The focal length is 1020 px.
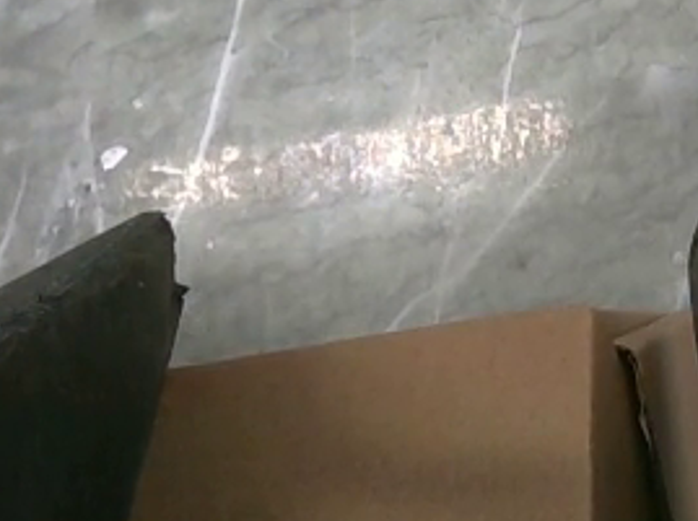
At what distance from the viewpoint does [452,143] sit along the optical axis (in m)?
0.240

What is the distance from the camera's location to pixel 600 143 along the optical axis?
0.226m

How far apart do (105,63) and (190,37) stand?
27mm

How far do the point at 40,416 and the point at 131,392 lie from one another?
26 mm

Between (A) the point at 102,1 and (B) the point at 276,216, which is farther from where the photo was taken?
(A) the point at 102,1

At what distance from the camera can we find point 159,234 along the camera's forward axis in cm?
14.6

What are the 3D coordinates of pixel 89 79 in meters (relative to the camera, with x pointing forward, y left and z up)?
(0.283, 0.070, 0.050)

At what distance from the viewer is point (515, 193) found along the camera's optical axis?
0.766 ft

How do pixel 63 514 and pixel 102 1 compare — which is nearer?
pixel 63 514

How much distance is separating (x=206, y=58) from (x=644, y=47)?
11.4 centimetres

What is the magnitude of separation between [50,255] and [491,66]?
0.131 meters

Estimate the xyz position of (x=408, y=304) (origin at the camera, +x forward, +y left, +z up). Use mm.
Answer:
(244, -14, -10)

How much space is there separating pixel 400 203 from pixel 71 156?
96 millimetres

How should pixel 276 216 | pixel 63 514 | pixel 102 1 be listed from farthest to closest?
pixel 102 1 → pixel 276 216 → pixel 63 514

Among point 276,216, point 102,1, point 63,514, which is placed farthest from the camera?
point 102,1

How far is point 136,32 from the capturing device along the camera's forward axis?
0.909 ft

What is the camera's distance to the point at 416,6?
24.4 cm

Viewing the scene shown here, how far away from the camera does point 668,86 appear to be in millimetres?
220

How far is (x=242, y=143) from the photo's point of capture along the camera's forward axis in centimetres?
26.3

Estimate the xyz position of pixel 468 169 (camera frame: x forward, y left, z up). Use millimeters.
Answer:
(238, -28, 21)

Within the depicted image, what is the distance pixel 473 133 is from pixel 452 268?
0.105ft

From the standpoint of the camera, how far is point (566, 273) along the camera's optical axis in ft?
0.750
